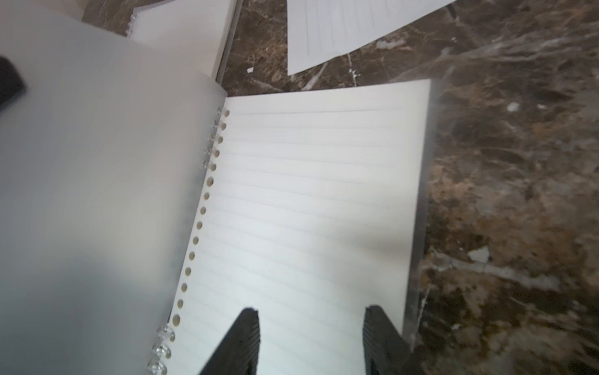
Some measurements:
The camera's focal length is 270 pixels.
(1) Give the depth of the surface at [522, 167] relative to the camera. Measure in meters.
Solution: Estimated at 0.102 meters.
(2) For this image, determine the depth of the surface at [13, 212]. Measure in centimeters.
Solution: That's 13.8 centimeters.
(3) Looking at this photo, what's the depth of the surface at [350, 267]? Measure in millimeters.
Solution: About 132 millimeters from the camera.
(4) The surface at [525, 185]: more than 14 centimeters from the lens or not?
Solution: No
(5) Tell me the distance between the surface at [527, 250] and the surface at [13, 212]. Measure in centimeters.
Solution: The distance is about 22.4 centimeters.
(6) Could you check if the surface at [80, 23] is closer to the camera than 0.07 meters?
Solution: No
